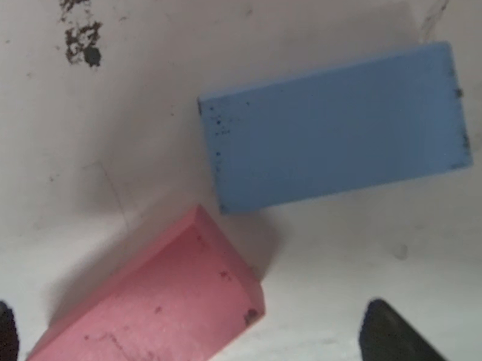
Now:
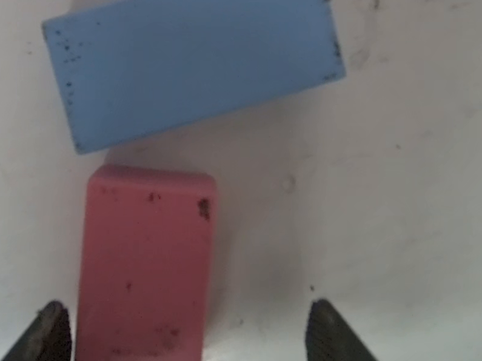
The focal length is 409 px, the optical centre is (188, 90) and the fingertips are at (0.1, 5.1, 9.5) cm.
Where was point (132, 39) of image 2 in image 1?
[277, 119]
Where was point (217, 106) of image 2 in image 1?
[350, 184]
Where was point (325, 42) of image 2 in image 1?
[455, 134]
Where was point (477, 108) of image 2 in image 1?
out of view
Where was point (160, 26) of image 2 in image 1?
[303, 109]
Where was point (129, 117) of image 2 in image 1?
[270, 187]
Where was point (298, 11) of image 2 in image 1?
[430, 106]
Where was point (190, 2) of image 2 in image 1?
[331, 90]
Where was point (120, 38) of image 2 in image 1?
[266, 117]
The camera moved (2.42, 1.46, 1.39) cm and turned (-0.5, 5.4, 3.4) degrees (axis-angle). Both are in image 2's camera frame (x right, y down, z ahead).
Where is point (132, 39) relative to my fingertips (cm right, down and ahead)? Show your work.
In image 1: (277, 119)
Lens distortion: small
Without the rotation = (277, 119) rotated by (0.5, -5.4, -3.4) degrees = (239, 111)
Disparity in x = 239 - 132 = 107 px
Pixels from centre = 239 - 188 = 51 px
Depth = (focal length × move right - pixels from centre × move ahead) / disparity = (409 × 2.42 - 51 × 1.39) / 107 = (989.78 - 70.89) / 107 = 918.89 / 107 = 8.6 cm
Right of the camera = (x - centre x) × depth / focal length = (132 - 188) × 8.6 / 409 = -1.2 cm
Down from the camera = (y - centre y) × depth / focal length = (39 - 90) × 8.6 / 409 = -1.1 cm
From the fingertips = (right, down, depth) - fingertips = (-1.2, -1.1, 8.6) - (0.1, 5.1, 9.5) = (-1.3, -6.2, -0.9) cm
Would the fingertips close on that exact spot? no
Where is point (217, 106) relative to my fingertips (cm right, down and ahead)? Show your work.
In image 1: (350, 184)
Lens distortion: small
Without the rotation = (350, 184) rotated by (0.5, -5.4, -3.4) degrees = (312, 169)
Disparity in x = 312 - 217 = 95 px
Pixels from centre = 312 - 188 = 124 px
Depth = (focal length × move right - pixels from centre × move ahead) / disparity = (409 × 2.42 - 124 × 1.39) / 95 = (989.78 - 172.36) / 95 = 817.42 / 95 = 8.6 cm
Right of the camera = (x - centre x) × depth / focal length = (217 - 188) × 8.6 / 409 = 0.6 cm
Down from the camera = (y - centre y) × depth / focal length = (106 - 90) × 8.6 / 409 = 0.3 cm
From the fingertips = (right, down, depth) - fingertips = (0.6, 0.3, 8.6) - (0.1, 5.1, 9.5) = (0.5, -4.8, -0.9) cm
Would the fingertips close on that exact spot? no
